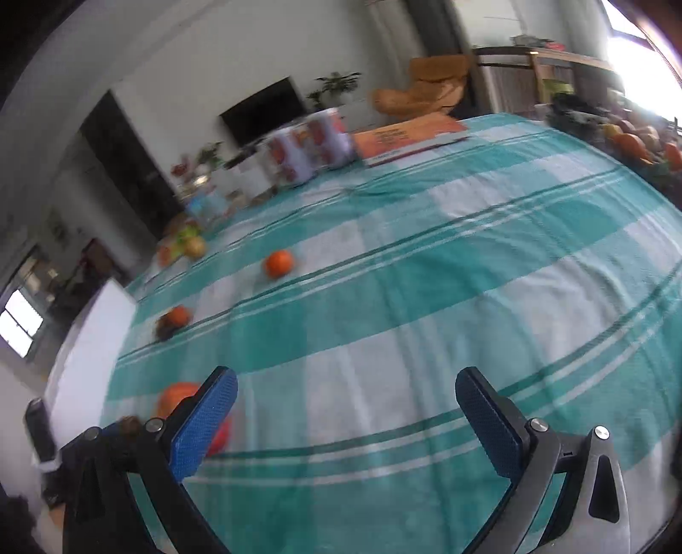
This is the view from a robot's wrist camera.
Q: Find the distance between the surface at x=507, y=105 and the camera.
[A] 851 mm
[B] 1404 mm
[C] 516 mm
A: [B] 1404 mm
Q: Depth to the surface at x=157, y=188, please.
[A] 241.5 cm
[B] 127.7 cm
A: [A] 241.5 cm
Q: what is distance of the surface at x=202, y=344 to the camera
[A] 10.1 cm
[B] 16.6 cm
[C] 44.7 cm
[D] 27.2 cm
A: [D] 27.2 cm
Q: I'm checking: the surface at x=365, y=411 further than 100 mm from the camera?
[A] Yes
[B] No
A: [A] Yes
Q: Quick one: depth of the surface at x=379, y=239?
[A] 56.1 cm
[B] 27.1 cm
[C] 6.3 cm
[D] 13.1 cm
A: [B] 27.1 cm
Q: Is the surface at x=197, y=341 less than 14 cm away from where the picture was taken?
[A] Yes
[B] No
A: [B] No
